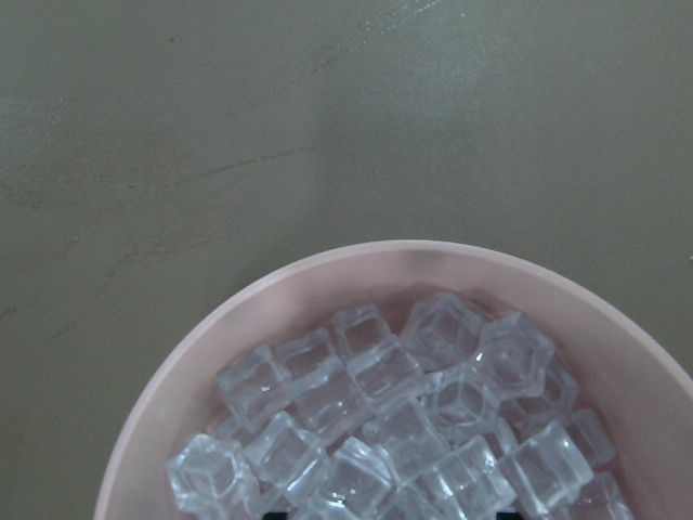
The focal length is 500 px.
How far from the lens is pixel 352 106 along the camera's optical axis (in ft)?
0.930

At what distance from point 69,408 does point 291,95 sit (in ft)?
0.695

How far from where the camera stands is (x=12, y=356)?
0.279 m

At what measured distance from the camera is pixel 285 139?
0.934 feet

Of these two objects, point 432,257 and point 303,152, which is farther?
point 303,152

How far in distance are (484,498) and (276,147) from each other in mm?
203

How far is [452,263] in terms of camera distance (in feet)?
0.559

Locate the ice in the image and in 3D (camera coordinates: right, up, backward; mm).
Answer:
(401, 434), at (20, -66, -186)

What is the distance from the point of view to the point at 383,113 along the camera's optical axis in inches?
11.03

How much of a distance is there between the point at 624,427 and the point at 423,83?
197 millimetres

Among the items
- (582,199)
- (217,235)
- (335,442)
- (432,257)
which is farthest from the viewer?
(217,235)

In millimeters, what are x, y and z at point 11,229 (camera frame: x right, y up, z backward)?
(-199, 17, -296)

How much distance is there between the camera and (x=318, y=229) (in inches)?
10.69

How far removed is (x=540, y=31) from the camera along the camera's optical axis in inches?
10.95

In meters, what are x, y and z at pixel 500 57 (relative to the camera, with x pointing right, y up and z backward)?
(0.085, 0.111, -0.278)

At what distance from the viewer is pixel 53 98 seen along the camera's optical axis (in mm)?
311

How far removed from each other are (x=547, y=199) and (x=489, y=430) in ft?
0.424

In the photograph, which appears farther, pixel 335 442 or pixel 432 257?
pixel 335 442
